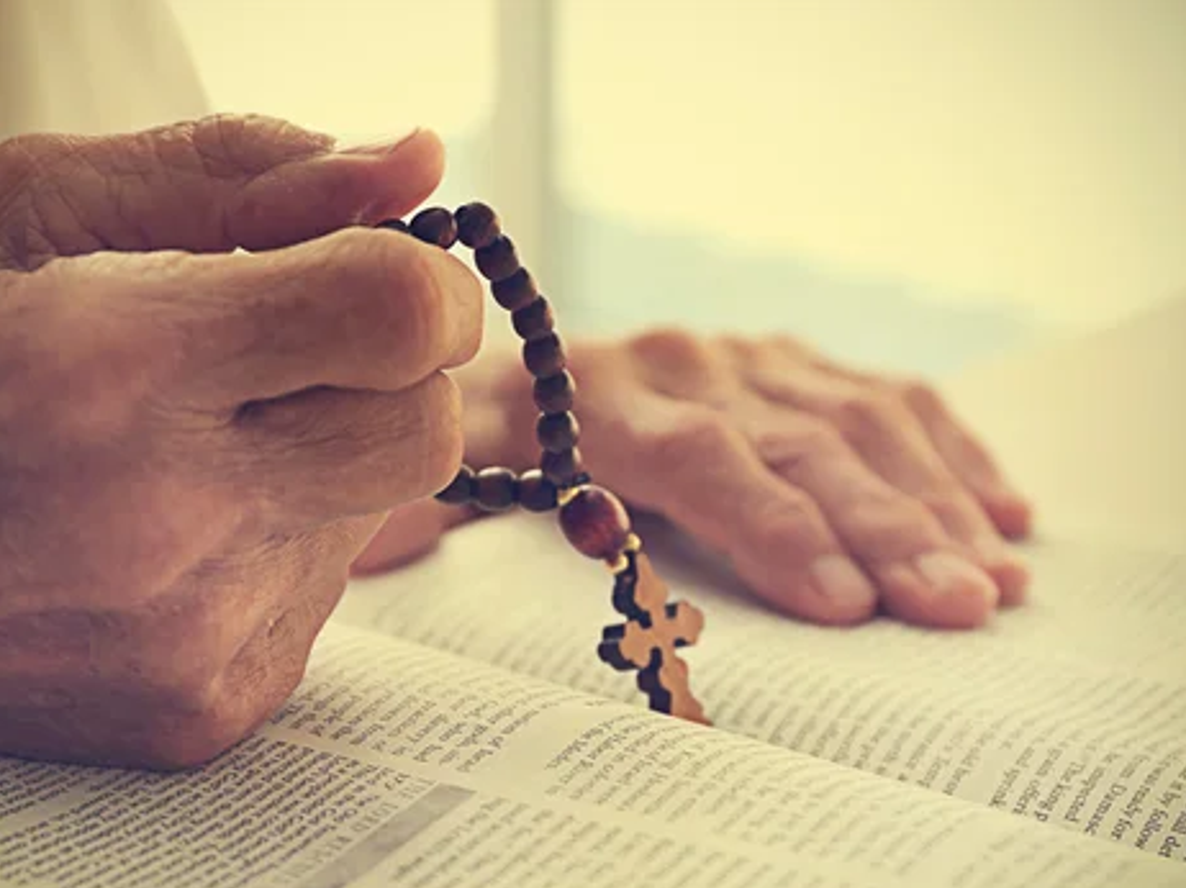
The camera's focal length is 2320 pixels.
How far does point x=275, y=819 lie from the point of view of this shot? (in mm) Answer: 320 mm.
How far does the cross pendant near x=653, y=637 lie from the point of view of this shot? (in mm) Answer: 381 mm.
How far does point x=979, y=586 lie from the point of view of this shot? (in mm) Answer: 430 mm.
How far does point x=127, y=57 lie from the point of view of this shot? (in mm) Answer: 454 mm.
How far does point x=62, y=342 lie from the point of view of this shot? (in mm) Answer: 301 mm.
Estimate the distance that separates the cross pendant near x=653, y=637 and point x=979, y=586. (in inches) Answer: 3.2 in.
